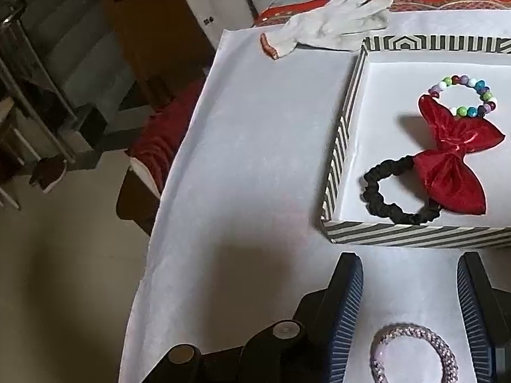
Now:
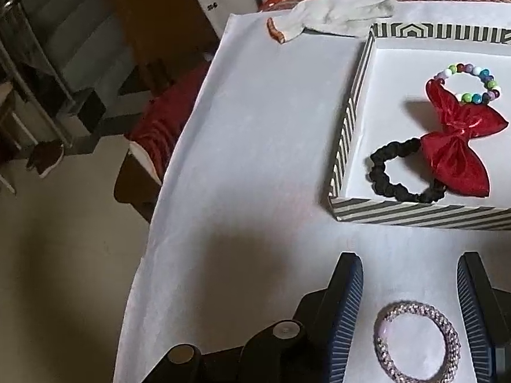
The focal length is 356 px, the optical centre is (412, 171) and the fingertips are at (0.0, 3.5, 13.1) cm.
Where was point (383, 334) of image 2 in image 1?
[380, 357]
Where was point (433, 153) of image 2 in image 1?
[427, 171]
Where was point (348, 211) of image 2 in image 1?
[342, 233]
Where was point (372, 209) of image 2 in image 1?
[367, 231]
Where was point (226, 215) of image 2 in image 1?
[223, 234]
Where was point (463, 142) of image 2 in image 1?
[458, 159]
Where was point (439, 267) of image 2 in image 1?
[435, 287]
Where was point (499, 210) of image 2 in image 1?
[495, 230]
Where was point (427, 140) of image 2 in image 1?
[421, 159]
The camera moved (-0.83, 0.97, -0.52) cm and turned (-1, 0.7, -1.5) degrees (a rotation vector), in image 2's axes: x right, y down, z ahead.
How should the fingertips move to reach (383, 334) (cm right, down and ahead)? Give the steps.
In image 1: (380, 357)
Lens distortion: too large to triangulate
Depth by eye: about 21.7 cm
Right of the camera: about -1.9 cm
Down from the camera: about 10.7 cm
Offset = (right, down, depth) - fingertips = (-1.9, 10.7, 21.7) - (0.0, 3.5, 13.1) = (-1.9, 7.2, 8.6) cm
Between the fingers? no
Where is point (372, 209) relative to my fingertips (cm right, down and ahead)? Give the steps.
In image 1: (367, 231)
Lens distortion: too large to triangulate
Depth by eye: about 24.8 cm
Right of the camera = (x - centre x) * depth / focal length = (372 - 412) * 24.8 / 356 = -2.8 cm
Down from the camera = (y - centre y) * depth / focal length = (209 - 171) * 24.8 / 356 = 2.6 cm
Offset = (right, down, depth) - fingertips = (-2.8, 2.6, 24.8) - (0.0, 3.5, 13.1) = (-2.8, -0.9, 11.7) cm
Between the fingers? no
